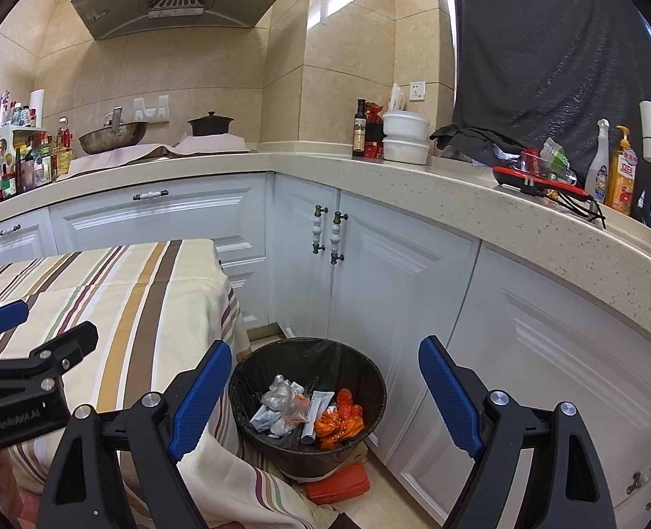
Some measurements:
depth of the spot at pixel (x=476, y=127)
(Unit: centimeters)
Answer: 79.3 centimeters
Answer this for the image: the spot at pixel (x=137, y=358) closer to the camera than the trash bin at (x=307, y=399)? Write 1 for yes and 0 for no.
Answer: 1
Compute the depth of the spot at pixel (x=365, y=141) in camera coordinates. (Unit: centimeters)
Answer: 97.2 centimeters
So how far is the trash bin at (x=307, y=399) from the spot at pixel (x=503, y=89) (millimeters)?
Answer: 1129 millimeters
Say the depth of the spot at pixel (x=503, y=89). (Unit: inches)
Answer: 26.2 inches
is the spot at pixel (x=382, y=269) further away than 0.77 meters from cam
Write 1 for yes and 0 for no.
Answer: 0
